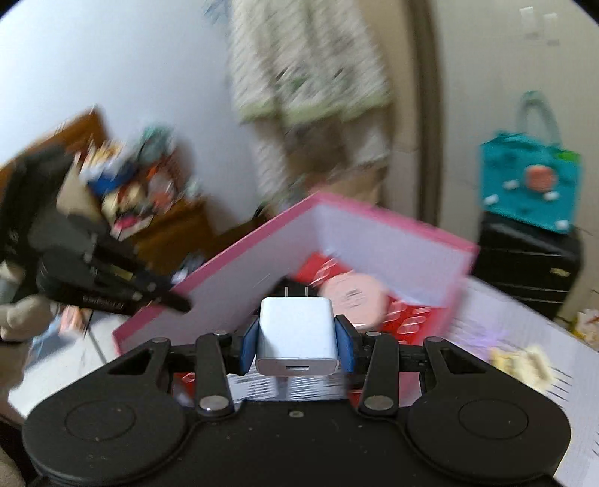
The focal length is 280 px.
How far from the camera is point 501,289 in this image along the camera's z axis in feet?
2.209

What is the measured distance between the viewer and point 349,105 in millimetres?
905

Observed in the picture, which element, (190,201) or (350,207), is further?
(190,201)

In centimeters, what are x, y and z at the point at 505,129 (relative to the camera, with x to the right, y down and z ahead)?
(65.1, -40.1, 60.7)

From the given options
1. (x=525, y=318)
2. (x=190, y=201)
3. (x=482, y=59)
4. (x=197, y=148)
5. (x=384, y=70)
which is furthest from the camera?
(x=197, y=148)

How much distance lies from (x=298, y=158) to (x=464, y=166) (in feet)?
3.010

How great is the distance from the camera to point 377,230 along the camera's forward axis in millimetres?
304

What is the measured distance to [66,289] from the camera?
144 millimetres

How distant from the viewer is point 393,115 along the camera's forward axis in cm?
102.3

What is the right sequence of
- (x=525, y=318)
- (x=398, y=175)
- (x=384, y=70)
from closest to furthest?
(x=525, y=318) → (x=384, y=70) → (x=398, y=175)

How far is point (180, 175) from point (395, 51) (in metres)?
1.078

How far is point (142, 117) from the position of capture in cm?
109.0

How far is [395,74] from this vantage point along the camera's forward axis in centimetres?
87.8

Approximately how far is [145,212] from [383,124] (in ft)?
3.577

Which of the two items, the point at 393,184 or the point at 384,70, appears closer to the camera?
the point at 384,70

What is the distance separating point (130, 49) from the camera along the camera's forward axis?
2.823ft

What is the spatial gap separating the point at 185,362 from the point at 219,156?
59.89 inches

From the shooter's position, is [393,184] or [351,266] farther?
[393,184]

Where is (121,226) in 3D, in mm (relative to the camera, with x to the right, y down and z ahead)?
(-728, -137, 1004)

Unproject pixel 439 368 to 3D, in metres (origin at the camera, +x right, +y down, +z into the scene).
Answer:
(0.040, 0.030, 0.066)

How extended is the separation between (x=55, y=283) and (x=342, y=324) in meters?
0.187

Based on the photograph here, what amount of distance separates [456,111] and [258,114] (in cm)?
64.9

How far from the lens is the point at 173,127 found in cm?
121.0
